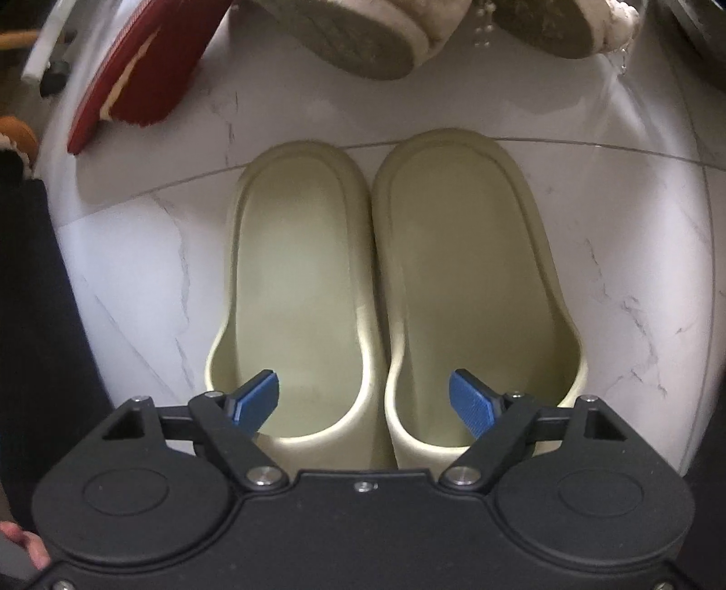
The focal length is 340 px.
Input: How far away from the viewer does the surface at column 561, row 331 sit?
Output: 14.7 centimetres.
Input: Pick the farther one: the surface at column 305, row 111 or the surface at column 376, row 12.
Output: The surface at column 305, row 111 is the more distant one.
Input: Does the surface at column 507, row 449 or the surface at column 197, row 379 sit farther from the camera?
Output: The surface at column 197, row 379 is farther.
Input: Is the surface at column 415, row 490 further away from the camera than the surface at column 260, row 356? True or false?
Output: false
